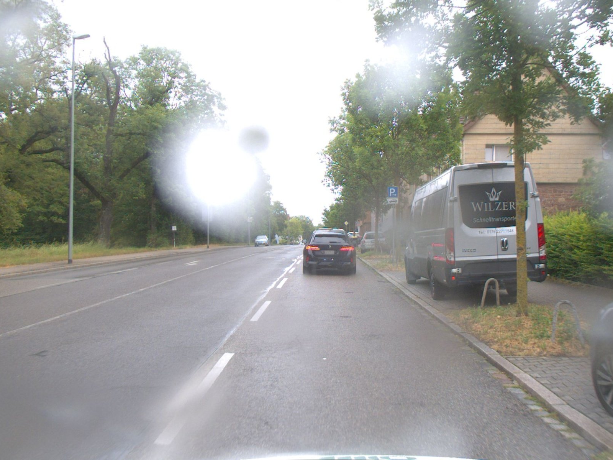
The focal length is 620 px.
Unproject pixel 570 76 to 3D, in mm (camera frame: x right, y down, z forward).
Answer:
(4226, -2339, 9718)

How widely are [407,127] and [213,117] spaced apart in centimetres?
4528

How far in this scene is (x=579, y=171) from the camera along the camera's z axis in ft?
117

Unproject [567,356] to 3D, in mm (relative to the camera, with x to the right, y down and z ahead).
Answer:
(3123, 1438, 7272)

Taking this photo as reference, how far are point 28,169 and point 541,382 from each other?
191ft

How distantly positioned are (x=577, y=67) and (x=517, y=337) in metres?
4.16

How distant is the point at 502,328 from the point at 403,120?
16.8 metres

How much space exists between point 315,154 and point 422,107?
11.0 m

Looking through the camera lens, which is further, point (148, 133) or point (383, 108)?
point (148, 133)

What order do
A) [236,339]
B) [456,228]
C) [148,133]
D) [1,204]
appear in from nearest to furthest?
[236,339] → [456,228] → [1,204] → [148,133]

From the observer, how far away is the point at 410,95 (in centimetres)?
2422

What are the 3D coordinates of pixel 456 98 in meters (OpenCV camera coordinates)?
(2.64, -2.20, 10.73)

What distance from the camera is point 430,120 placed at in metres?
25.8

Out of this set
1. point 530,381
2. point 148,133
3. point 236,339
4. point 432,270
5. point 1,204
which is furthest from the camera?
point 148,133

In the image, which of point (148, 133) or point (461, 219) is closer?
point (461, 219)

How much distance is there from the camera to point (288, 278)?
66.6 ft

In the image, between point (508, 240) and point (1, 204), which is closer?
point (508, 240)

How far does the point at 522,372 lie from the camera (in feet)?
21.7

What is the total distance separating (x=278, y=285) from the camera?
16852 mm

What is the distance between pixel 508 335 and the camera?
8.33 metres

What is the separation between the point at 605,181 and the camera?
12729 millimetres

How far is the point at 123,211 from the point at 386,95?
190ft

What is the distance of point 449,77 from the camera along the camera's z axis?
10.5m
